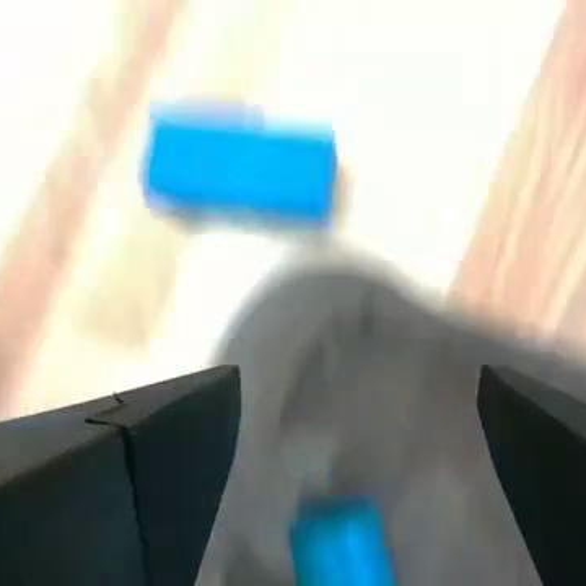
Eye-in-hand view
1. How far ahead, along the approach direction, is the blue block located at x=339, y=537 from the gripper fingers? Tell me briefly.
Approx. 3.6cm.
2. Hand frame: the blue block located at x=339, y=537's up/down offset from the tool axis? Tell me briefly.
Estimate: 7.4cm down.
